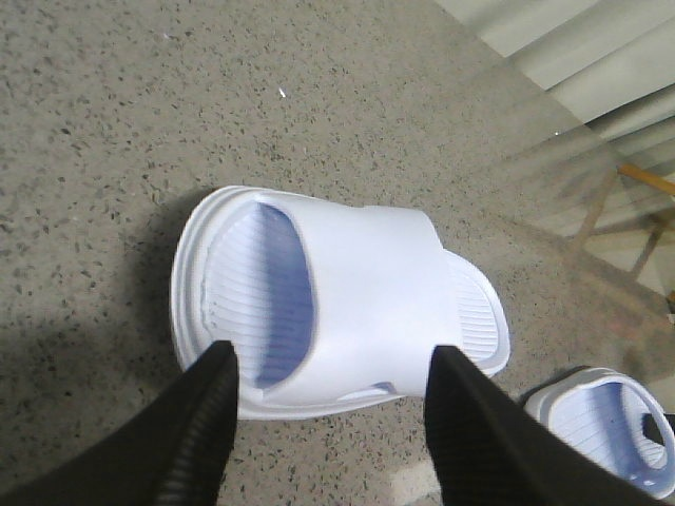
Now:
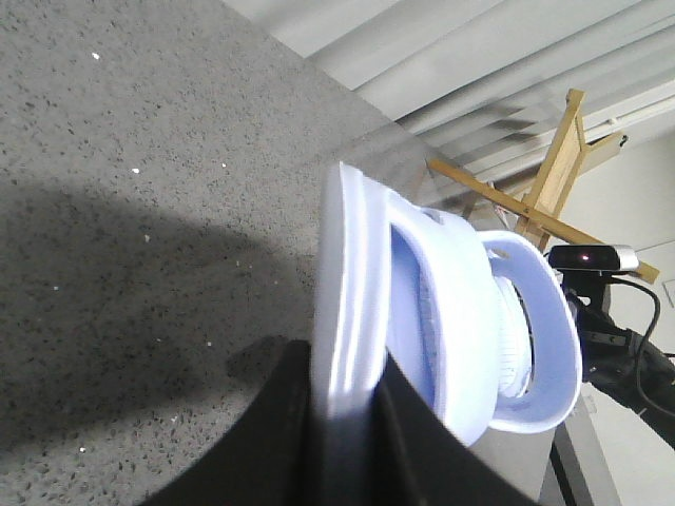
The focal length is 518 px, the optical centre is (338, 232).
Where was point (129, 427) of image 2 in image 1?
hidden
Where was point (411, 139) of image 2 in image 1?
[602, 145]
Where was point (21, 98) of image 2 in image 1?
[330, 64]
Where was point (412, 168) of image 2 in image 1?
[603, 171]
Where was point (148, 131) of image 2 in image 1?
[399, 99]
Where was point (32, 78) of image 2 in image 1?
[334, 51]
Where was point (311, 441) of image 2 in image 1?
moved
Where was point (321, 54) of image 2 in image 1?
[519, 54]
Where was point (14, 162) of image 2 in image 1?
[328, 106]
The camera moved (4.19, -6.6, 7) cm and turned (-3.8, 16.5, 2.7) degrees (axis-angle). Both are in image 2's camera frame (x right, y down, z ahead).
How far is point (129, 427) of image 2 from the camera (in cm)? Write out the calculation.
Same point in image 1: hidden, so can't triangulate
Depth ~ 23.8 cm
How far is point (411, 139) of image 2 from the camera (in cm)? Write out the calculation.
Same point in image 1: (602, 145)
Lens distortion: small
With the camera's turn undone = (602, 145) rotated by (3.8, -16.5, -2.7) degrees = (432, 111)
Shift in y = 111 - 139 = -28 px
Pixels from centre = 111 - 232 = -121 px
Depth = (focal length * move down - pixels from centre * move ahead) / shift = (518 * (-6.6) - (-121) * 7) / (-28) = (-3418.8 - (-847)) / (-28) = -2571.8 / (-28) = 91.9 cm
